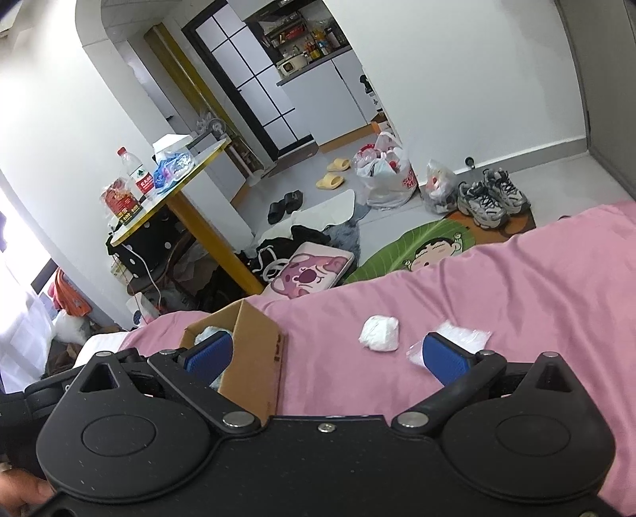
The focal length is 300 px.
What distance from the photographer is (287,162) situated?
280.7 centimetres

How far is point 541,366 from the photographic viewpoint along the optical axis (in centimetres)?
6.9

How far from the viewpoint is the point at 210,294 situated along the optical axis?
135.0 cm

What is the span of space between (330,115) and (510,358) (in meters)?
2.357

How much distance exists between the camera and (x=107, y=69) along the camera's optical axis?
101.1 centimetres

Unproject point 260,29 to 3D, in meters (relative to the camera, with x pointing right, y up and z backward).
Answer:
(-0.615, 2.153, -2.048)

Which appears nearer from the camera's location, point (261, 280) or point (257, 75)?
point (261, 280)

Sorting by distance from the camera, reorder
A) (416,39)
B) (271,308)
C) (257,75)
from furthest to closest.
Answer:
1. (257,75)
2. (416,39)
3. (271,308)

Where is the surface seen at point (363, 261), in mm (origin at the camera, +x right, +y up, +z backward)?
(152, 8, -1210)

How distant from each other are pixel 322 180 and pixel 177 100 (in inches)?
76.00

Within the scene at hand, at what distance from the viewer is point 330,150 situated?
2.400 metres

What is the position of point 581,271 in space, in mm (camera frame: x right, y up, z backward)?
(290, -9, -244)

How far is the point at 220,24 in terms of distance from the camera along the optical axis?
6.671ft

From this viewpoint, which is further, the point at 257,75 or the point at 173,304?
the point at 257,75

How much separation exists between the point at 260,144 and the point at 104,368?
3198 millimetres

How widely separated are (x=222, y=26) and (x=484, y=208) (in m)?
2.850

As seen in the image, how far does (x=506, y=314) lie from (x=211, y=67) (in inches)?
126.49

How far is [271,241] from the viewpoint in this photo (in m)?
1.404

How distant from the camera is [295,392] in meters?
0.366

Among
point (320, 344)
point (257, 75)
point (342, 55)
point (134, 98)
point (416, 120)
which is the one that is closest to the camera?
point (320, 344)

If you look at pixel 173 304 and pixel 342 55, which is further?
pixel 342 55

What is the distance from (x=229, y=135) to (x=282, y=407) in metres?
2.932

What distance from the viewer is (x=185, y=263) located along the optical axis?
61.61 inches
